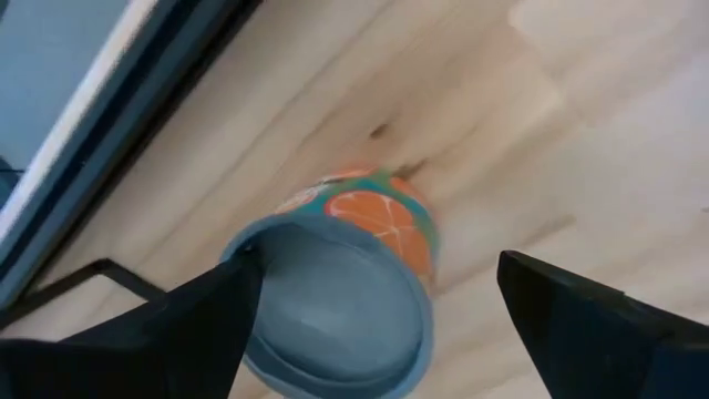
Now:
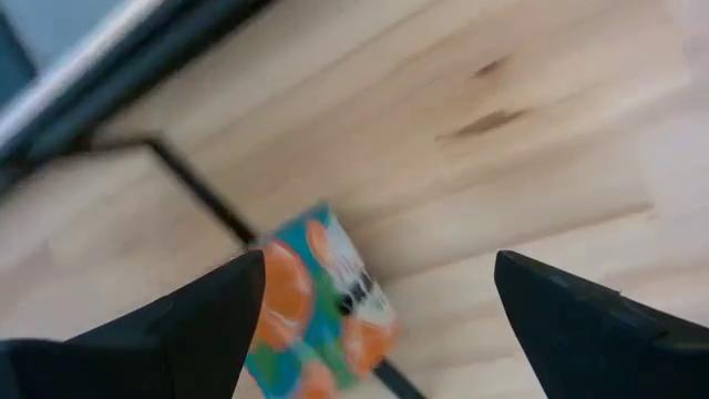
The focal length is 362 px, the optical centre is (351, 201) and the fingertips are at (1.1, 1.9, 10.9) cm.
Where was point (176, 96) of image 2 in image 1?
[110, 222]
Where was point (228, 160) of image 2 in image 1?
[174, 266]
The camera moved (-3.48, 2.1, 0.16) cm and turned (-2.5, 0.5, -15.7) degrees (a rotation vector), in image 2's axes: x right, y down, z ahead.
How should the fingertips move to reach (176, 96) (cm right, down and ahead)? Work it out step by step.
Same point in image 1: (110, 222)
Lens distortion: small
With the camera's turn undone = (110, 222) rotated by (2.5, -0.5, 15.7) degrees = (110, 140)
Shift in x = 110 - 176 = -66 px
Pixels from centre = 110 - 351 = -241 px
Depth = (focal length × move right - pixels from centre × move ahead) / shift = (362 × (-3.48) - (-241) × 0.16) / (-66) = (-1259.76 - (-38.56)) / (-66) = -1221.2 / (-66) = 18.5 cm
Right of the camera = (x - centre x) × depth / focal length = (176 - 351) × 18.5 / 362 = -8.9 cm
Down from the camera = (y - centre y) × depth / focal length = (96 - 201) × 18.5 / 362 = -5.4 cm
Offset = (right, down, depth) - fingertips = (-8.9, -5.4, 18.5) - (1.1, 1.9, 10.9) = (-10.0, -7.3, 7.6) cm
Between the fingers? no
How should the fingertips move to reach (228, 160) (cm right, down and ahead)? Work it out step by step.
Same point in image 1: (174, 266)
Lens distortion: small
With the camera's turn undone = (174, 266) rotated by (2.5, -0.5, 15.7) degrees = (162, 200)
Shift in x = 162 - 228 = -66 px
Pixels from centre = 162 - 351 = -189 px
Depth = (focal length × move right - pixels from centre × move ahead) / shift = (362 × (-3.48) - (-189) × 0.16) / (-66) = (-1259.76 - (-30.24)) / (-66) = -1229.52 / (-66) = 18.6 cm
Right of the camera = (x - centre x) × depth / focal length = (228 - 351) × 18.6 / 362 = -6.3 cm
Down from the camera = (y - centre y) × depth / focal length = (160 - 201) × 18.6 / 362 = -2.1 cm
Offset = (right, down, depth) - fingertips = (-6.3, -2.1, 18.6) - (1.1, 1.9, 10.9) = (-7.4, -4.0, 7.7) cm
Between the fingers? no
